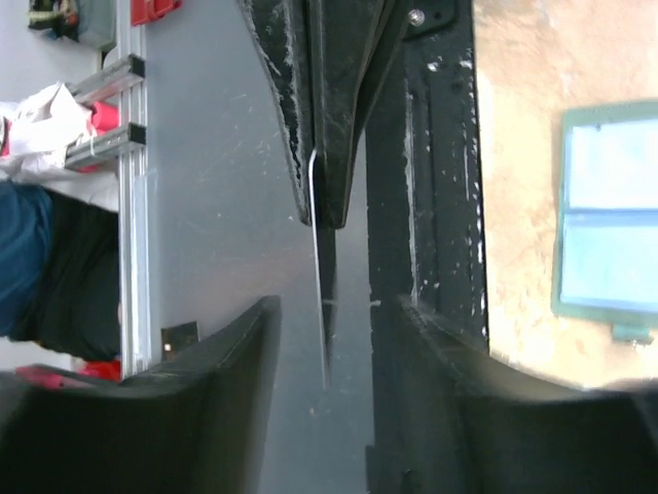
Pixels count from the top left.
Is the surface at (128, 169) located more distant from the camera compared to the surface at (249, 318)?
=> yep
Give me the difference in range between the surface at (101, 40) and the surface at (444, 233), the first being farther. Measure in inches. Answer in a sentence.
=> Taking the surface at (444, 233) as the reference, the surface at (101, 40) is farther away by 67.9 in.
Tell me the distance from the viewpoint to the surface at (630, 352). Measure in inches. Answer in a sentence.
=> The z-distance from the camera to the surface at (630, 352) is 11.5 in.
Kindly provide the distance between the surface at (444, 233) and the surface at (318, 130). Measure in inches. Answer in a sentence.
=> Between the surface at (444, 233) and the surface at (318, 130), the distance is 11.3 in.
